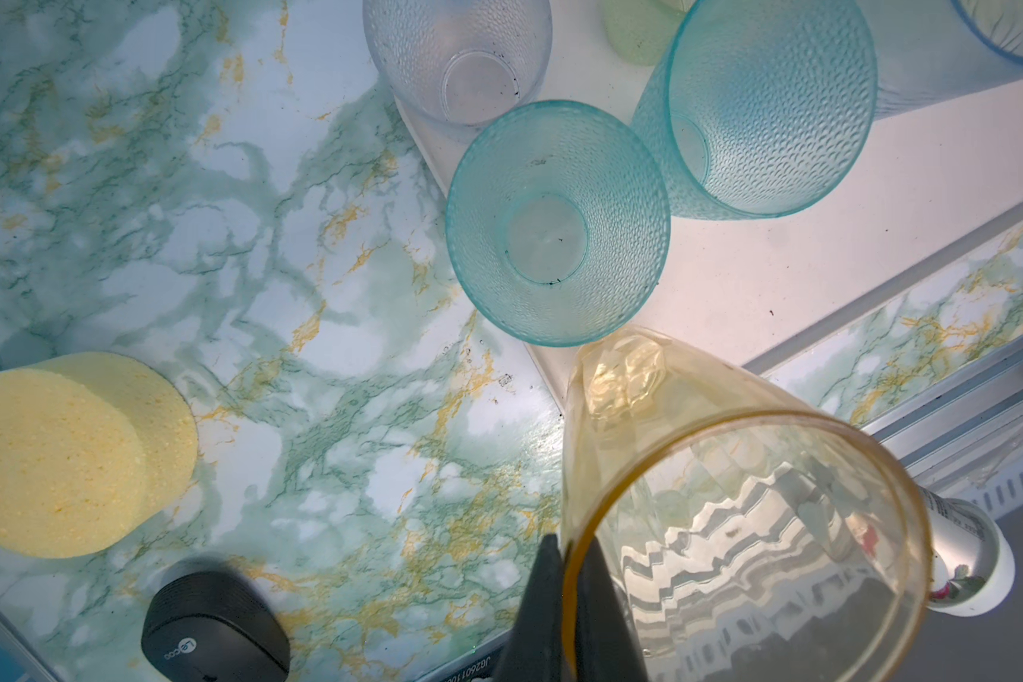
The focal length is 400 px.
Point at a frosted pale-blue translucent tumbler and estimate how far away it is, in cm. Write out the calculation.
Position in the image: (556, 196)
Edges: (446, 223), (669, 223)
Apparent size = 669 − 446 = 223 px
True size ≈ 7.8 cm
Depth = focal length × true size / apparent size = 400 × 7.8 / 223 = 14.0 cm
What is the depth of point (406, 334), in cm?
25.6
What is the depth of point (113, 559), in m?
0.26
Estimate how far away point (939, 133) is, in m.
0.26
